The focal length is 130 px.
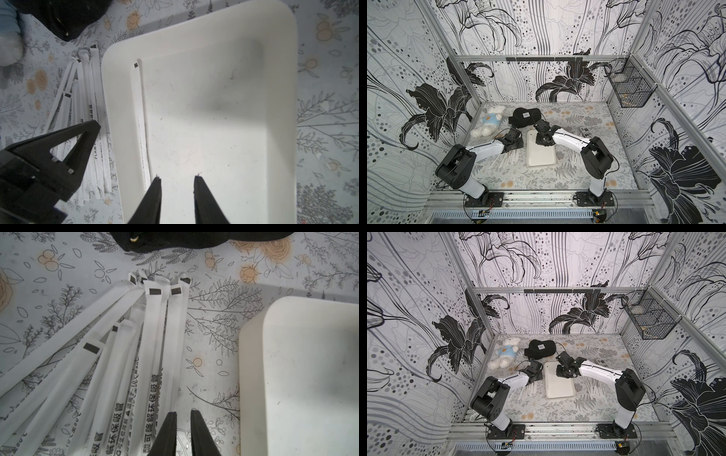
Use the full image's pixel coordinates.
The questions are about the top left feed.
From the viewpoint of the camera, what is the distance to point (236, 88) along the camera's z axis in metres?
0.14

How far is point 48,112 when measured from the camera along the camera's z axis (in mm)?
258

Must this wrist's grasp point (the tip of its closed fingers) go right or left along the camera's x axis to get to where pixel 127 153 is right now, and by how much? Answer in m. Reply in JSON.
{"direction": "left", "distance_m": 0.069}

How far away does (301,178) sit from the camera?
134mm

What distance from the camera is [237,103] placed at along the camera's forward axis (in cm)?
14.1

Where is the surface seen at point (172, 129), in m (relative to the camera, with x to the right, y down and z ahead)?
(-0.006, 0.022, 0.168)

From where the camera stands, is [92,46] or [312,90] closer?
[312,90]

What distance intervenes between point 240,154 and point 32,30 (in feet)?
1.35

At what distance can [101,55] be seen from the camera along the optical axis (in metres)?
0.20

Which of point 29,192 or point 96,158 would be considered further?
point 96,158

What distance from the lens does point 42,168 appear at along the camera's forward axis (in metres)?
0.12

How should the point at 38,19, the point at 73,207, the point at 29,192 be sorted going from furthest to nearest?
the point at 73,207 → the point at 38,19 → the point at 29,192

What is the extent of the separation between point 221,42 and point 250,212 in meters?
0.19

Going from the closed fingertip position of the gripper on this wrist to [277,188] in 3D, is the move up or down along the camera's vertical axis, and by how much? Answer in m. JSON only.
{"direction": "down", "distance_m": 0.024}

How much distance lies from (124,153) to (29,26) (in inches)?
12.03

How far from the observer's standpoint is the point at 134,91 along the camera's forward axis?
179 millimetres

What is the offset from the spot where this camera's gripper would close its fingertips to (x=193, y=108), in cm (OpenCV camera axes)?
(1.9, -5.5, 6.1)

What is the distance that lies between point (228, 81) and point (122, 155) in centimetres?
15.6

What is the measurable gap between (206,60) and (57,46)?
268 millimetres

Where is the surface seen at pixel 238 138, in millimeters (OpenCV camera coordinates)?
(69, 29, 145)

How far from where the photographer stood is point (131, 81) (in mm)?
179

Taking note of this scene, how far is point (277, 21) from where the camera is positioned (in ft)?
0.33

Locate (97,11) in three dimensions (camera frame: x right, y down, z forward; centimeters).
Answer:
(-11.2, -13.1, 17.7)

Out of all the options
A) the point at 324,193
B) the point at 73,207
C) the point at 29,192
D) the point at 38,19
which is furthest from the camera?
the point at 73,207

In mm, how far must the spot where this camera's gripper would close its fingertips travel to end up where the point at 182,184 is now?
89

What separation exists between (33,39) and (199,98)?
13.38 inches

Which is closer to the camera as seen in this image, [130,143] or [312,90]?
[312,90]
